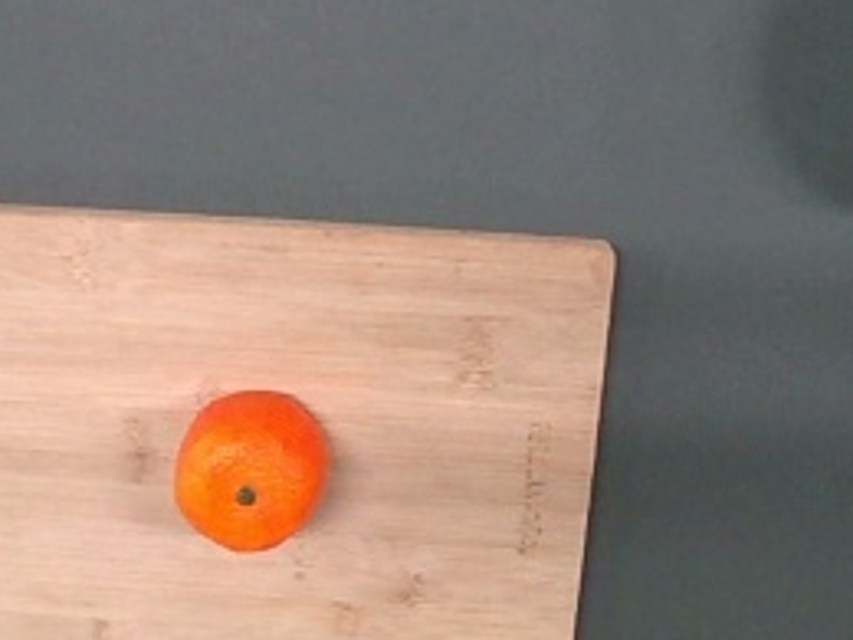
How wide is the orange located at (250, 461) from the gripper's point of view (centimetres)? approx. 6.1 centimetres
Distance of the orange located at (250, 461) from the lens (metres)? approx. 0.544 metres
